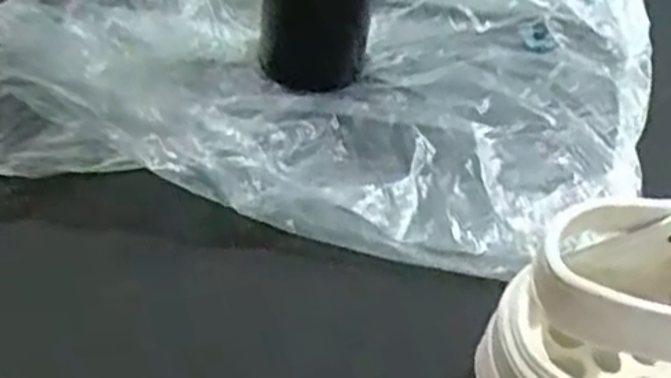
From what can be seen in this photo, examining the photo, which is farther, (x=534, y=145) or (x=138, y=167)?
(x=534, y=145)

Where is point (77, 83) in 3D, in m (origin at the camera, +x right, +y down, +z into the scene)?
(-0.123, -0.050, 0.403)

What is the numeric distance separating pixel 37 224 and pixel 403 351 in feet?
0.668

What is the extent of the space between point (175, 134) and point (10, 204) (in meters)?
0.092

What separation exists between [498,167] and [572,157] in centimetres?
4.1

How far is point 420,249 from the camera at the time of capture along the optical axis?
1.383 feet

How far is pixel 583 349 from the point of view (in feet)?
1.128

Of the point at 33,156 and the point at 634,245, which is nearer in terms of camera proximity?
the point at 634,245

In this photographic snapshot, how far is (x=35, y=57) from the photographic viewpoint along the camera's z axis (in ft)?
1.392

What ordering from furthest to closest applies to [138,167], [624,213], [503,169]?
[503,169] > [138,167] > [624,213]

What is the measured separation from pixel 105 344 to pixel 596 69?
334 mm

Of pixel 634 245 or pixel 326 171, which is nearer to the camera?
pixel 634 245

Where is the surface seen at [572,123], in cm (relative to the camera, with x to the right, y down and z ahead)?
(13.8, -3.8, 49.9)

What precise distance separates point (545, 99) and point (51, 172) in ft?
0.936

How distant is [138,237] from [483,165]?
0.612 feet

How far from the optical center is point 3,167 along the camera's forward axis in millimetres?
431

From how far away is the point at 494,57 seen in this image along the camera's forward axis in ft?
1.749

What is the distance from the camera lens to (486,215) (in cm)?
43.1

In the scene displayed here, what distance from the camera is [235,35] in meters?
0.545

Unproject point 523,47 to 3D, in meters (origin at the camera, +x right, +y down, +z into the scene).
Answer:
(0.119, -0.090, 0.544)

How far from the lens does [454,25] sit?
0.537m

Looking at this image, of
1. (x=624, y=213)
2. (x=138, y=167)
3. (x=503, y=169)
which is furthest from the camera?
(x=503, y=169)

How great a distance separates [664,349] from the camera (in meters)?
0.298
